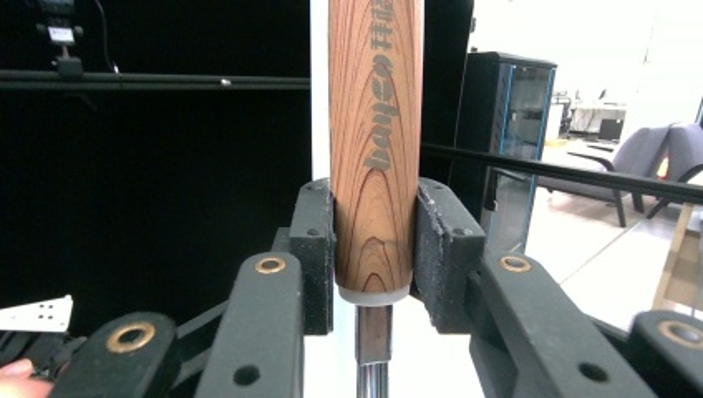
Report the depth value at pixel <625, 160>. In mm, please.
2661 mm.
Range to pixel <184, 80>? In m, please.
0.996 m.
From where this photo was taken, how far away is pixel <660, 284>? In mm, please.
1223 mm.
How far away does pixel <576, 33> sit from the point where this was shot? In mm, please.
3789 mm.
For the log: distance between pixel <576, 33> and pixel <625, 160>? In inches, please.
74.0 in.
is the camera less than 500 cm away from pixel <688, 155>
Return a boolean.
True
